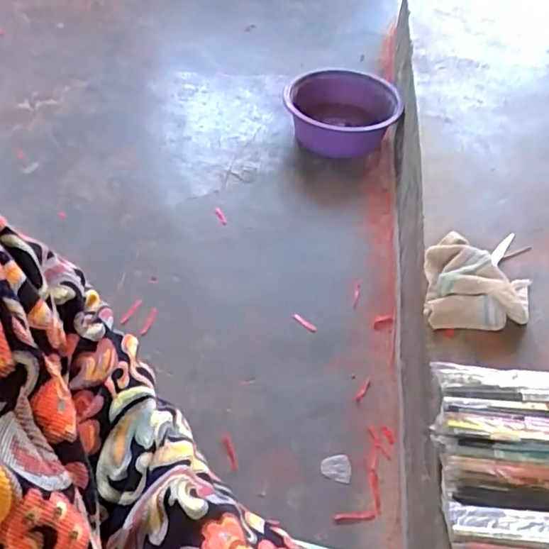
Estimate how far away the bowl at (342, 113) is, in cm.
132.3
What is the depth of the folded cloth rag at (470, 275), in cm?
81.3
